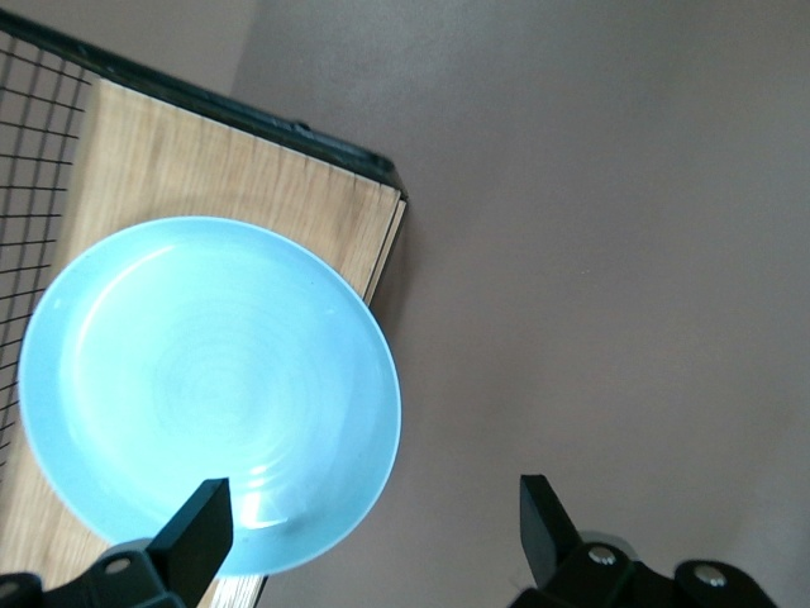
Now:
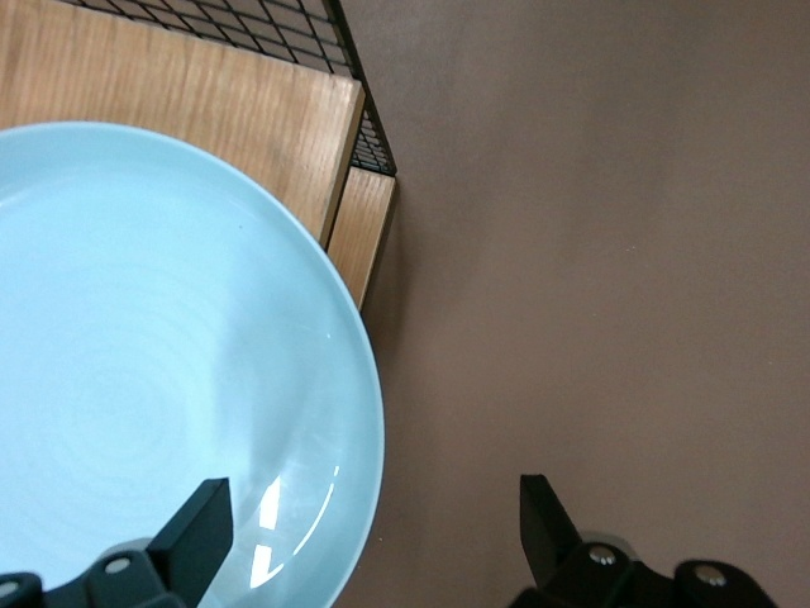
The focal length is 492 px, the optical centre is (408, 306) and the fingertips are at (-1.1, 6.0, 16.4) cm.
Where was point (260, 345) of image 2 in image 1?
[322, 363]
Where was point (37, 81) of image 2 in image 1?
[172, 168]
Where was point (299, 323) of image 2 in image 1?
[345, 347]
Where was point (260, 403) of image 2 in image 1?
[317, 395]
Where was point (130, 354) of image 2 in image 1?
[234, 362]
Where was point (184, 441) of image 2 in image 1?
[267, 420]
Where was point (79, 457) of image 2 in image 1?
[195, 426]
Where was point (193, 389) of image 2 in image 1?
[275, 388]
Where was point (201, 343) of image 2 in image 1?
[281, 356]
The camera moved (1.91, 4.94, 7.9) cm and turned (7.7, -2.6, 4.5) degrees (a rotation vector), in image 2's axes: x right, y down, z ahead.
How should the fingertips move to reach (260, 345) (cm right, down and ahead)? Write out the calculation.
Same point in image 1: (322, 363)
Lens distortion: small
Without the rotation = (322, 363) rotated by (-7.7, 2.6, -4.5) degrees = (350, 437)
Shift in y = 437 - 345 = 92 px
Pixels from centre = 437 - 306 = 131 px
Depth = (focal length * move down - pixels from centre * move ahead) / shift = (492 * 4.94 - 131 * 7.9) / 92 = (2430.48 - 1034.9) / 92 = 1395.58 / 92 = 15.2 cm
Right of the camera = (x - centre x) * depth / focal length = (260 - 408) * 15.2 / 492 = -4.6 cm
Down from the camera = (y - centre y) * depth / focal length = (345 - 306) * 15.2 / 492 = 1.2 cm
From the fingertips = (right, down, depth) - fingertips = (-4.6, 1.2, 15.2) - (-1.1, 6.0, 16.4) = (-3.5, -4.8, -1.2) cm
If I closed now, would that point be between the fingertips? no
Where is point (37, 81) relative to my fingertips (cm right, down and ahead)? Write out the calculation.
Same point in image 1: (172, 168)
Lens distortion: small
Without the rotation = (172, 168) rotated by (-7.7, 2.6, -4.5) degrees = (197, 256)
Shift in y = 256 - 81 = 175 px
Pixels from centre = 256 - 306 = -50 px
Depth = (focal length * move down - pixels from centre * move ahead) / shift = (492 * 4.94 - (-50) * 7.9) / 175 = (2430.48 - (-395)) / 175 = 2825.48 / 175 = 16.1 cm
Right of the camera: about -12.3 cm
Down from the camera: about -7.4 cm
From the fingertips = (right, down, depth) - fingertips = (-12.3, -7.4, 16.1) - (-1.1, 6.0, 16.4) = (-11.2, -13.4, -0.3) cm
If I closed now, would that point be between the fingertips? no
